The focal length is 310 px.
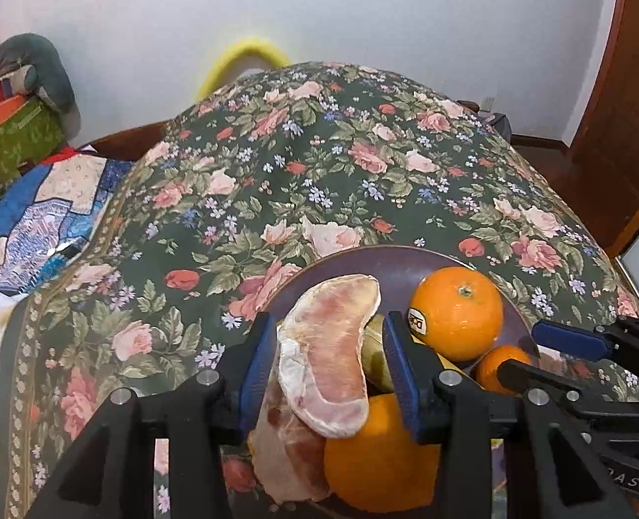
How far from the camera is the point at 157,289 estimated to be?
21.3cm

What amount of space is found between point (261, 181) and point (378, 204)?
0.416 feet

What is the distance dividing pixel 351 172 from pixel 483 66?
4.914ft

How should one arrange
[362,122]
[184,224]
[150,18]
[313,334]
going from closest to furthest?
[313,334]
[184,224]
[362,122]
[150,18]

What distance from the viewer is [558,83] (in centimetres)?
124.0

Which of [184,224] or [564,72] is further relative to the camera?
[564,72]

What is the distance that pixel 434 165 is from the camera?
35.2 cm

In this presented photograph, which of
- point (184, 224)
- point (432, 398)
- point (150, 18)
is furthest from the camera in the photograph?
point (150, 18)

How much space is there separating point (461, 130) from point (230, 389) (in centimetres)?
48.3

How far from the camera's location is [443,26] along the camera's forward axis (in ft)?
3.337

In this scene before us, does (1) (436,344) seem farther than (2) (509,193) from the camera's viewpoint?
No

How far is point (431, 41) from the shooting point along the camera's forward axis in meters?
1.078

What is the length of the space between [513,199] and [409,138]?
16.6 centimetres

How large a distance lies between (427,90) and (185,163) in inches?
17.39

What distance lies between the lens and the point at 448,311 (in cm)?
16.2

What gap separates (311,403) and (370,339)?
0.058 m

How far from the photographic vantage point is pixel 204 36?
0.938 meters

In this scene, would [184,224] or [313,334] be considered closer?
[313,334]

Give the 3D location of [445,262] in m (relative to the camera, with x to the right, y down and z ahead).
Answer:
(0.097, 0.003, 0.222)

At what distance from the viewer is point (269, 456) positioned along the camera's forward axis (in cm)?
12.0

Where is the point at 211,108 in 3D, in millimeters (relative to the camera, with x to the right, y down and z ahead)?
(-196, -266, 471)

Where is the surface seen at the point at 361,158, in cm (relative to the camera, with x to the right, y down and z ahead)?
(4.9, -11.8, 34.2)

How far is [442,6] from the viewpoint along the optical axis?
3.051 ft
